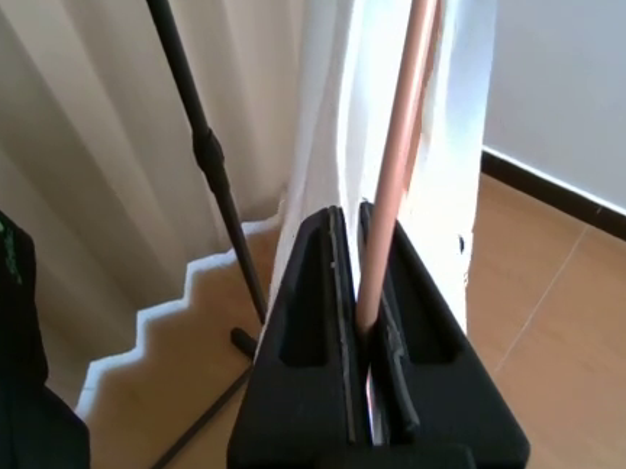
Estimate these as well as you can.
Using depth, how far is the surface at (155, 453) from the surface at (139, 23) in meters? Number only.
0.96
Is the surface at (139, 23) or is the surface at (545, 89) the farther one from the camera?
surface at (545, 89)
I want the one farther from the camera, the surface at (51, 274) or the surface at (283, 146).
surface at (283, 146)
